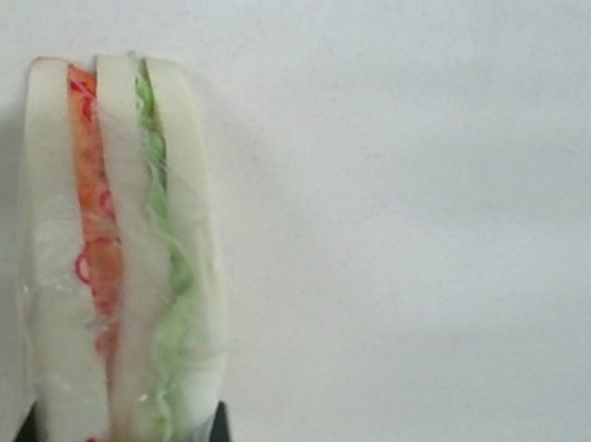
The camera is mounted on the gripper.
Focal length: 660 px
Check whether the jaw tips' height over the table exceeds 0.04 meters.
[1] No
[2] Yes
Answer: 2
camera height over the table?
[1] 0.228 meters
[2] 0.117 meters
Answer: 1
